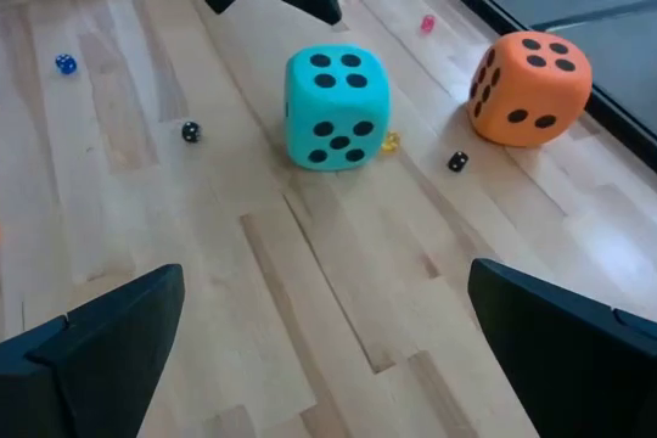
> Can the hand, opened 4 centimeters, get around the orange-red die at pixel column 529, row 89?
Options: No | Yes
No
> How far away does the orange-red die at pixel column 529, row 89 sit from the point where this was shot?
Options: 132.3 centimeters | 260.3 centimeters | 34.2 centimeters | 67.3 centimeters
34.2 centimeters
